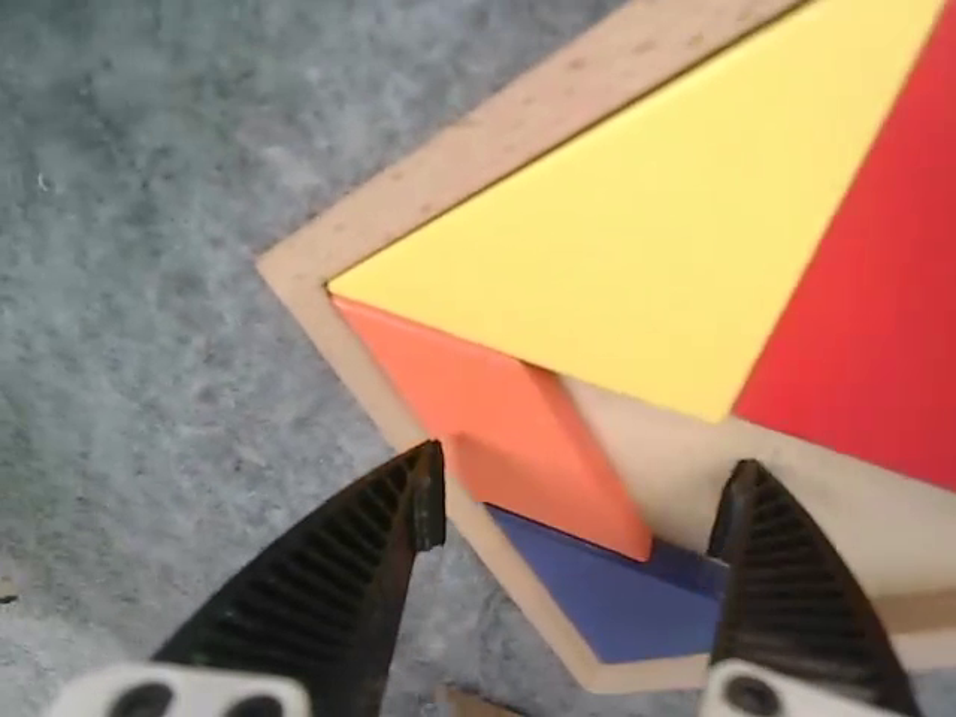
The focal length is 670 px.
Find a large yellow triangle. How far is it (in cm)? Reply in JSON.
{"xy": [632, 265], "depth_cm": 9.5}
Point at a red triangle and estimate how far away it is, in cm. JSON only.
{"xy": [855, 374], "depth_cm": 9.3}
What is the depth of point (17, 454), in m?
0.190
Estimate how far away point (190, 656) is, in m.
0.078
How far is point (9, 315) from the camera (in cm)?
15.9
